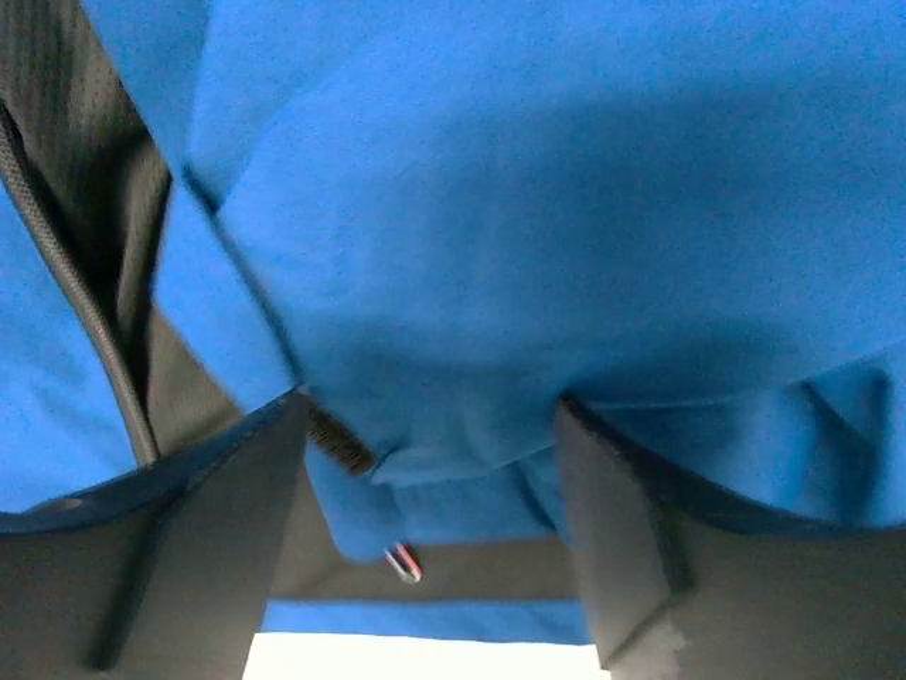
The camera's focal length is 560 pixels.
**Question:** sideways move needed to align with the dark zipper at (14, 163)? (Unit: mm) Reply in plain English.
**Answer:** Around 113 mm to the left.

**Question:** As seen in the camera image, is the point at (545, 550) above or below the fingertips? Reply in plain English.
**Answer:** The point at (545, 550) appears below the fingertips in the camera image.

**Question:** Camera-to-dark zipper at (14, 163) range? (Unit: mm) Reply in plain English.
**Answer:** The depth is 149 mm.

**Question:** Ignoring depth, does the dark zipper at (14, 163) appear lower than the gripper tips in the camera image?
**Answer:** No.

